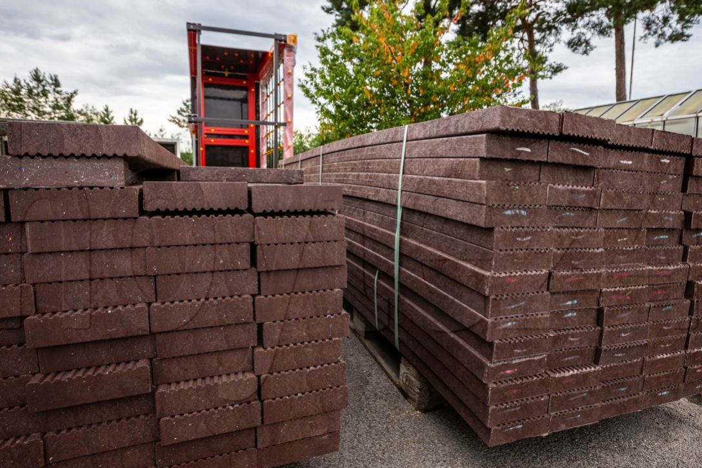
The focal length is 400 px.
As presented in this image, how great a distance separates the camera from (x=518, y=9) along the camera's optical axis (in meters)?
9.72

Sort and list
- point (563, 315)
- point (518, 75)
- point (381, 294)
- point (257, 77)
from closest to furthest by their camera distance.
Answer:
point (563, 315) < point (381, 294) < point (257, 77) < point (518, 75)

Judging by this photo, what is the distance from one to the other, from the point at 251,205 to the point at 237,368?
0.85 metres

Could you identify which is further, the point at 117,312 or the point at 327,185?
the point at 327,185

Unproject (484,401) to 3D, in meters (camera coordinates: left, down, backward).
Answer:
(-0.82, 1.02, -2.44)

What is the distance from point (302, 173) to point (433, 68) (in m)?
7.35

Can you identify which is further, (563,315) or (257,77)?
(257,77)

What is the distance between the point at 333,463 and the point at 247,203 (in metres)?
1.82

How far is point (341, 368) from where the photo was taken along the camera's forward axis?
2.27 meters

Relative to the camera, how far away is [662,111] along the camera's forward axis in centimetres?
1265

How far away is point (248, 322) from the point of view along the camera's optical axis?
2.06m

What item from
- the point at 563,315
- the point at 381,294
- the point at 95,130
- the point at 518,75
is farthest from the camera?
the point at 518,75

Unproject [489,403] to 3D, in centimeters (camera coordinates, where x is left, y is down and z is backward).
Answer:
(-83, 102, -241)

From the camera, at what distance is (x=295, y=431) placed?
2.23m

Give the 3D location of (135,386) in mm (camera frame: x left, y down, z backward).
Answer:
(1018, 719, -1890)

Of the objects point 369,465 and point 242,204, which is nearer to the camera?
point 242,204

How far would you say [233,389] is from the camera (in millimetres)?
2048

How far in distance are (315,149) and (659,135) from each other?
446 centimetres

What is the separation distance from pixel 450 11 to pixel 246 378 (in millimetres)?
13962

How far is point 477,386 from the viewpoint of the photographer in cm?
253

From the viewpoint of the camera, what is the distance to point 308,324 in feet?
7.13

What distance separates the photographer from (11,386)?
1.78m

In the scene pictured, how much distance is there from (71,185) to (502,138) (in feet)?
7.20
